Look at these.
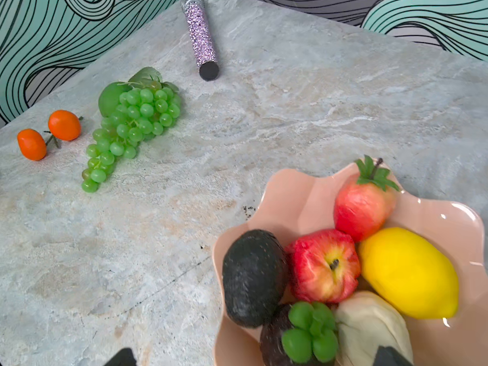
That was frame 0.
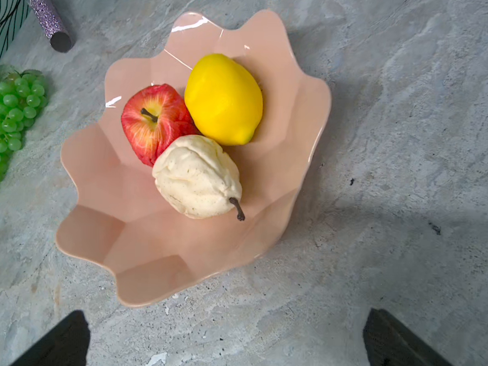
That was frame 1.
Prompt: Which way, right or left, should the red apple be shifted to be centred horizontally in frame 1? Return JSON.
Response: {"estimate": "right"}

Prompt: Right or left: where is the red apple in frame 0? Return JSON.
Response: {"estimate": "right"}

